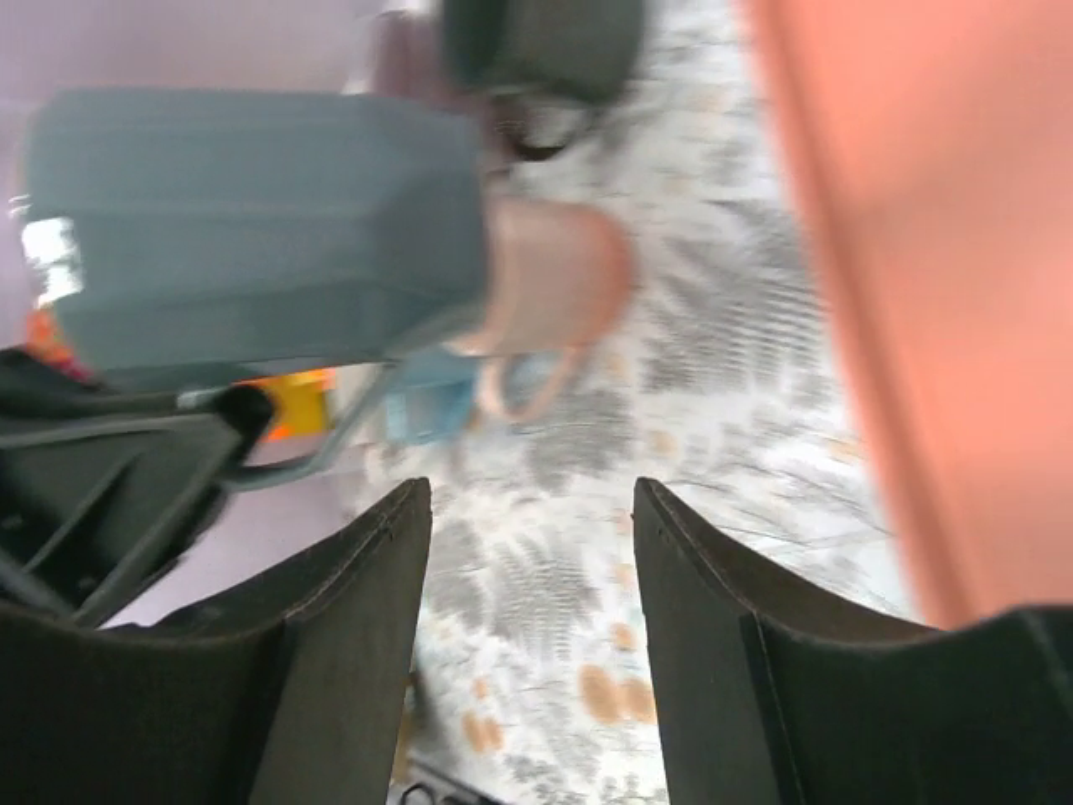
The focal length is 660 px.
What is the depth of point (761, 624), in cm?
7.1
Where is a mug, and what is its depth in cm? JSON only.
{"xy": [269, 227], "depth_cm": 15.3}
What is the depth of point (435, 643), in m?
0.65
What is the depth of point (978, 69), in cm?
21.7
